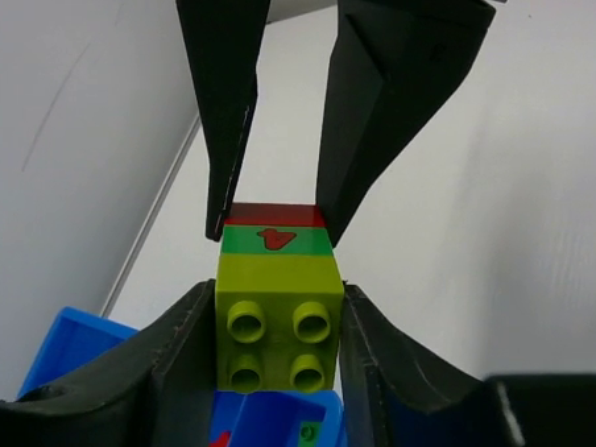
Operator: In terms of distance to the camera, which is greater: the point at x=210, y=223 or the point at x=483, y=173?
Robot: point at x=483, y=173
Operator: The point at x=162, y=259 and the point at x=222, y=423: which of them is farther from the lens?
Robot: point at x=162, y=259
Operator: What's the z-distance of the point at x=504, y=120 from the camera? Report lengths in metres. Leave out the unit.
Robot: 0.394
